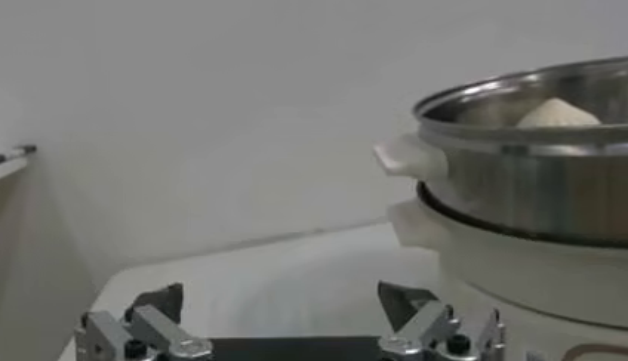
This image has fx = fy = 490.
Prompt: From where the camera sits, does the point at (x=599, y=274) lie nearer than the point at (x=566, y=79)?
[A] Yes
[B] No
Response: A

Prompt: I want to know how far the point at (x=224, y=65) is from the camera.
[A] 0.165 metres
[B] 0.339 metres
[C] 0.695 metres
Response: C

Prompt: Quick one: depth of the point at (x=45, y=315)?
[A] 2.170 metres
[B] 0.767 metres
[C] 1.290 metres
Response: B

